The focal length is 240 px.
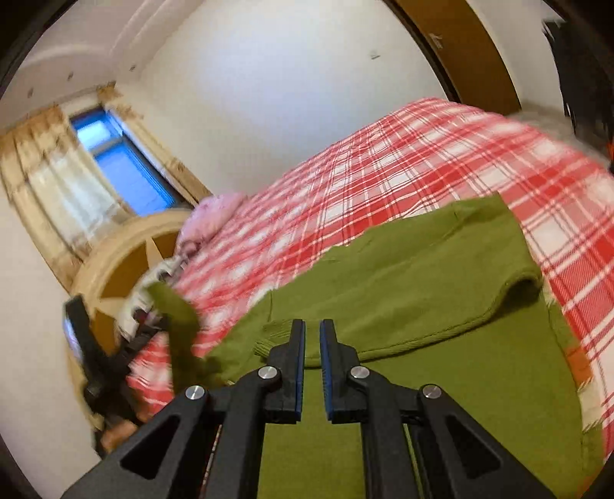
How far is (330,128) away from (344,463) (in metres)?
2.289

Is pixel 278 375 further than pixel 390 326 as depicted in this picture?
No

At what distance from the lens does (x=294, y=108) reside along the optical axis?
6.025ft

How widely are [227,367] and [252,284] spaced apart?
0.783ft

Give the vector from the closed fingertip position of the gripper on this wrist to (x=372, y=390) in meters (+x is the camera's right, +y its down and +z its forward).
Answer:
(0.020, 0.005, -0.061)

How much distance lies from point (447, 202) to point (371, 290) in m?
0.199

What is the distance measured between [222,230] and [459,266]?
135.0 centimetres

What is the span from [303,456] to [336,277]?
260 millimetres

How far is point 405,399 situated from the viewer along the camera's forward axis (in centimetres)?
6.7

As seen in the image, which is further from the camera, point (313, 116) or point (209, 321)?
point (313, 116)

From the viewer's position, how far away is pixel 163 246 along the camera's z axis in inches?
59.78

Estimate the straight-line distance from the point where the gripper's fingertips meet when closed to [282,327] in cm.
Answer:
24.0

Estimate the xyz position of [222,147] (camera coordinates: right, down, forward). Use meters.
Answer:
(-0.886, -1.188, 2.084)

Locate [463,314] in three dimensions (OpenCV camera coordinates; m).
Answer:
(0.154, 0.050, 0.196)

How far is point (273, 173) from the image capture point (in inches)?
88.57

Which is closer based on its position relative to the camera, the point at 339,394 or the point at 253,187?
the point at 339,394

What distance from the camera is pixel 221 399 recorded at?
6.8cm

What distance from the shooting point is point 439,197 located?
34.9cm

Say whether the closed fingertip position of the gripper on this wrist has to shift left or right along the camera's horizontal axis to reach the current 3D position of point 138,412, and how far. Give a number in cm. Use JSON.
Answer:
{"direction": "left", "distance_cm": 18.8}

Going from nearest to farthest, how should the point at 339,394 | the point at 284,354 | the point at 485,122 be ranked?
the point at 339,394 < the point at 284,354 < the point at 485,122

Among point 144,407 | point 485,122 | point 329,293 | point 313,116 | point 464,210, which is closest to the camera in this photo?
point 144,407

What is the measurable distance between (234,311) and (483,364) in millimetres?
497

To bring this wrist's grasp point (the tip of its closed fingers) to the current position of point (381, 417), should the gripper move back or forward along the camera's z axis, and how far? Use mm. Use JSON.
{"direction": "back", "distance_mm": 73}

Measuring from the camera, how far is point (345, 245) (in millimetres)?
421

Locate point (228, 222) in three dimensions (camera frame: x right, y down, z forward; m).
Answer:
(-0.501, -0.258, 1.394)

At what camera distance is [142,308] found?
0.957 metres

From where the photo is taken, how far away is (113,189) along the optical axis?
125.4cm
